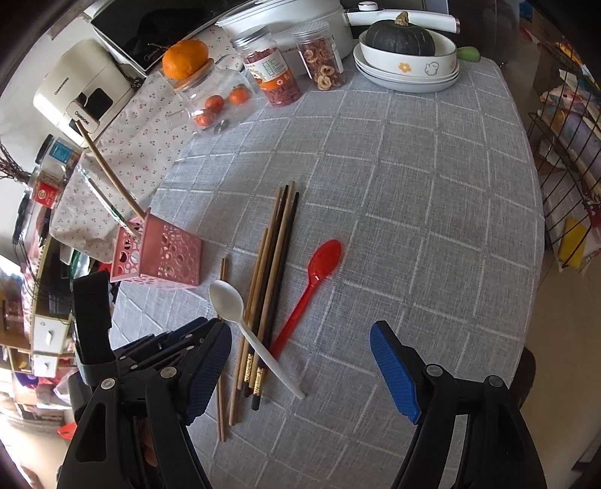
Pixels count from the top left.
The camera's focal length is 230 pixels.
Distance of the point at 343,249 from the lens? 22.8 centimetres
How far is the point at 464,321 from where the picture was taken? 17.1 centimetres
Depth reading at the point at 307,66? 26.2 centimetres
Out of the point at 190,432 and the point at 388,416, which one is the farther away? The point at 190,432
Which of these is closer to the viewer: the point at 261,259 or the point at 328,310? The point at 328,310
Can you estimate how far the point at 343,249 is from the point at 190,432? 31.8 centimetres
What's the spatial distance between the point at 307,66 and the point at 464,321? 39.8 centimetres
